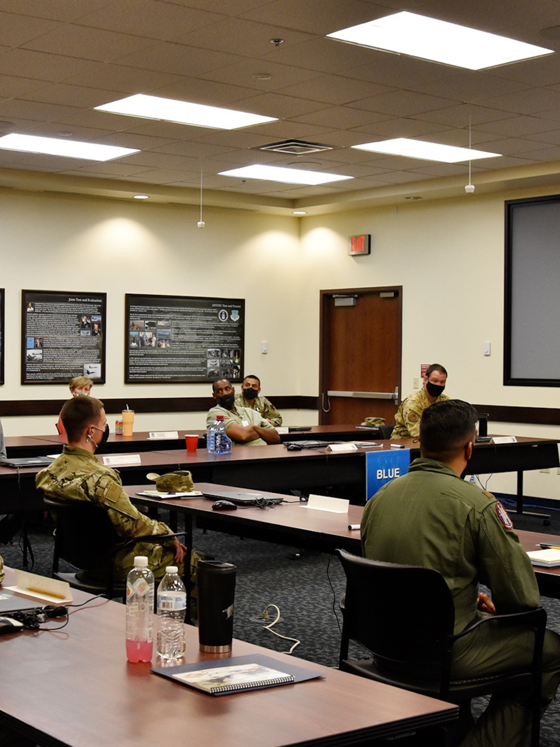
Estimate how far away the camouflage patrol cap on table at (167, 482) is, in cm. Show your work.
Endpoints: (146, 476), (191, 476)
Real span ≈ 23.2 cm
Span in the image = 191 - 146 = 45 px
Focal length ≈ 1000 px
Distance from the camera = focal length * real span / span in the image = 1000 * 23.2 / 45 = 515.6 cm
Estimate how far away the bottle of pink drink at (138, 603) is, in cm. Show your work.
Endpoints: (141, 556), (138, 662)
Real span ≈ 23.6 cm
Span in the image = sqrt((141 - 138)^2 + (662 - 556)^2) = 106 px
Distance from the camera = focal length * real span / span in the image = 1000 * 23.6 / 106 = 222.6 cm
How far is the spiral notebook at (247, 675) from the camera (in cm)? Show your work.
Endpoints: (152, 670), (321, 676)
Real span ≈ 35.5 cm
Span in the image = sqrt((321 - 152)^2 + (676 - 670)^2) = 169 px
Distance from the camera = focal length * real span / span in the image = 1000 * 35.5 / 169 = 210.1 cm
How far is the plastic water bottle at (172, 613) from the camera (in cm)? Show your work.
Endpoints: (172, 565), (169, 660)
Real span ≈ 21.0 cm
Span in the image = sqrt((172 - 169)^2 + (660 - 565)^2) = 95 px
Distance from the camera = focal length * real span / span in the image = 1000 * 21.0 / 95 = 221.1 cm
